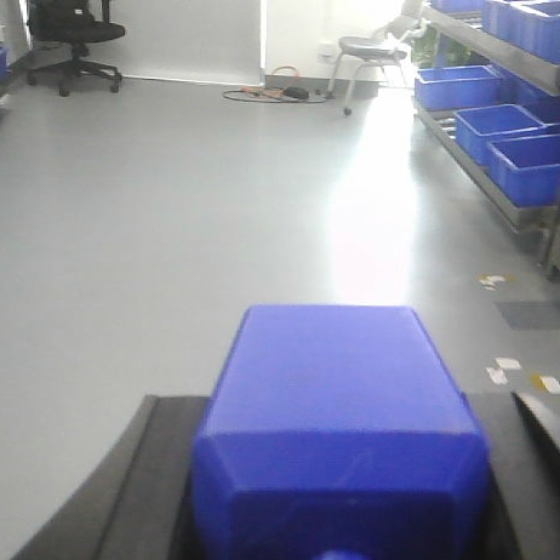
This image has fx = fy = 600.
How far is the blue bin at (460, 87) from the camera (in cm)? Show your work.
True size ~ 47.0 cm
Endpoints: (414, 90), (499, 85)
Apparent size = sqrt((499 - 414)**2 + (90 - 85)**2) = 85 px
Distance from the camera = focal length * true size / apparent size = 600 * 47.0 / 85 = 331.8 cm
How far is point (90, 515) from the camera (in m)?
0.077
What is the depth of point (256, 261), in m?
2.272
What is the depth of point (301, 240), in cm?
242.3
